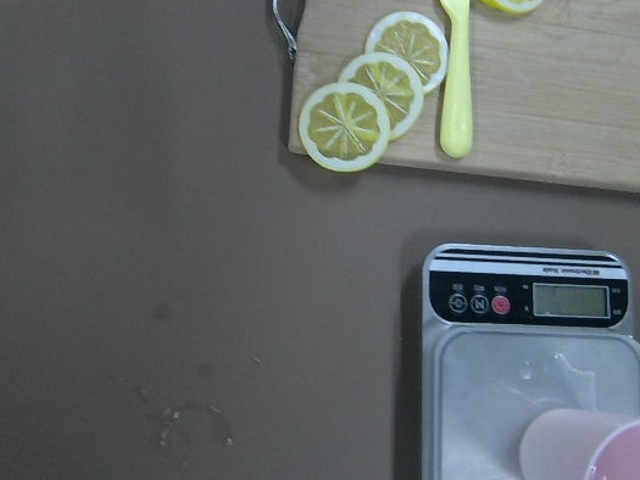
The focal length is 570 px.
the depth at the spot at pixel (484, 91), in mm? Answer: about 391 millimetres
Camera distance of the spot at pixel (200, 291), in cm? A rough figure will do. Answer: about 37 centimetres
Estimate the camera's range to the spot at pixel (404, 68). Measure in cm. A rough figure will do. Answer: about 37 centimetres
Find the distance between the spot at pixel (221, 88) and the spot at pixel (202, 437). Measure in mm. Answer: about 231 millimetres
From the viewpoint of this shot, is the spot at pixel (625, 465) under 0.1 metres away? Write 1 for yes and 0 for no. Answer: 0
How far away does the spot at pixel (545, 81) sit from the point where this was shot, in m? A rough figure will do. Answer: about 0.40 metres
